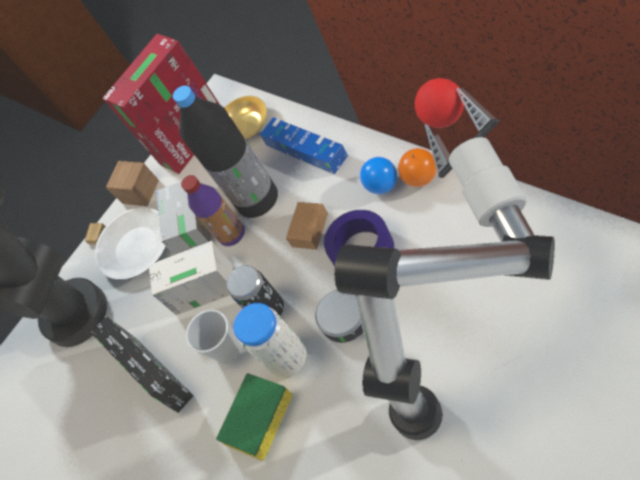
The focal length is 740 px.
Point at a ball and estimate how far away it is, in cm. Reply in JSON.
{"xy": [378, 175], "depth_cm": 128.6}
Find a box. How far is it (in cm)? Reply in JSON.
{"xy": [304, 145], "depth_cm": 140.1}
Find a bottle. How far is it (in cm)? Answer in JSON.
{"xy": [225, 154], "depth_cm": 124.4}
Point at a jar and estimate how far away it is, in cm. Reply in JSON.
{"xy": [253, 289], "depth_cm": 118.6}
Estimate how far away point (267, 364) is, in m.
1.167
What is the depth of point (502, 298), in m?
1.169
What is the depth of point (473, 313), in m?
1.172
